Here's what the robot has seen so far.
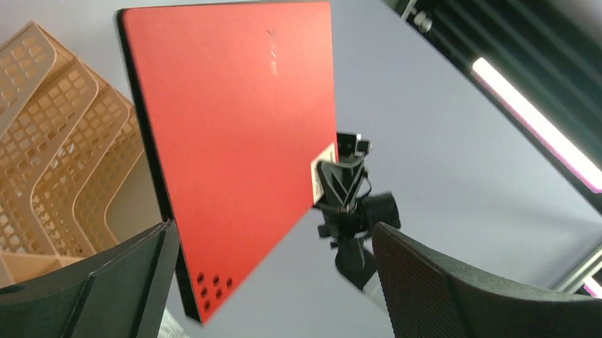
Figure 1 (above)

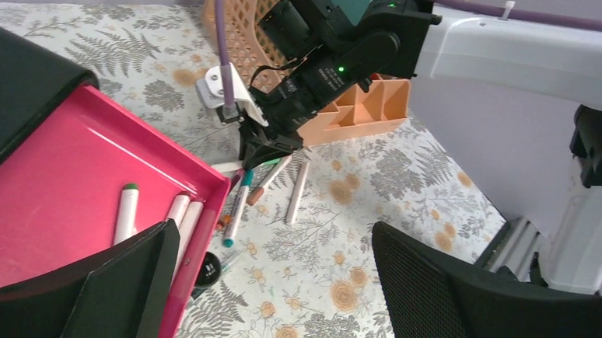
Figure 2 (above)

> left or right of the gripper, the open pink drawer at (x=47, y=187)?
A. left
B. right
A
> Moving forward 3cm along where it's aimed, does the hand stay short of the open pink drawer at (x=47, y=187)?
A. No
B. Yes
B
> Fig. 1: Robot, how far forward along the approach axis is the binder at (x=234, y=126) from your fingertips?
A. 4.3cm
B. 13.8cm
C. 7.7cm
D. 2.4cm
B
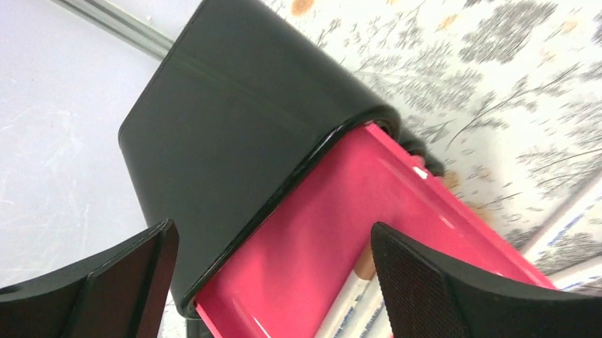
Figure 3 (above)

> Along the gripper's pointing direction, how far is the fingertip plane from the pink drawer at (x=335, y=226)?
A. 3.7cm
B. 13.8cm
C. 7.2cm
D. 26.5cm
A
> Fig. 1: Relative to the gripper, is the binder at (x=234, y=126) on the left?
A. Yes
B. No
A
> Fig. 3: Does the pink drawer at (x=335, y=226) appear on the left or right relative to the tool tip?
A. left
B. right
B
